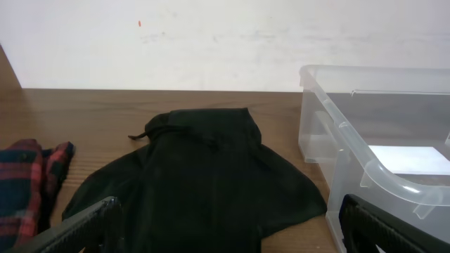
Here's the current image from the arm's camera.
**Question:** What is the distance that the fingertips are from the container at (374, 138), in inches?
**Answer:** Approximately 17.1 inches.

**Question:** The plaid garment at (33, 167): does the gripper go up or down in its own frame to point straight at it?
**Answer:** Go down.

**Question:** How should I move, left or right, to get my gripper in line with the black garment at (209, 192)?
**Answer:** The black garment at (209, 192)? left.

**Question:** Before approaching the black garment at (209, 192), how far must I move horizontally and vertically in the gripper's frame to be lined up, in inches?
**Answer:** Shift 0.8 inches left and 4.9 inches down.

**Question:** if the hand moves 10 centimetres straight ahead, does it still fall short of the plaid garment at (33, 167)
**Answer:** yes

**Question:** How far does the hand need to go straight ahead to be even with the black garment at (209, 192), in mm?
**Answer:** 149 millimetres more.

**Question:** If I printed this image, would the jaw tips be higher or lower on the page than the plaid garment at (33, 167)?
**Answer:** The jaw tips are lower in the image.

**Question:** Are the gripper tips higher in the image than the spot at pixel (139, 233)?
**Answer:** Yes.

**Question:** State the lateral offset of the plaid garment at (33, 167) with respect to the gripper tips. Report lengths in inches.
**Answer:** Around 9.3 inches left.

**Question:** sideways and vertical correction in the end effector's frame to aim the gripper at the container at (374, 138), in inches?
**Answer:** The gripper should go 11.0 inches right and 5.3 inches down.

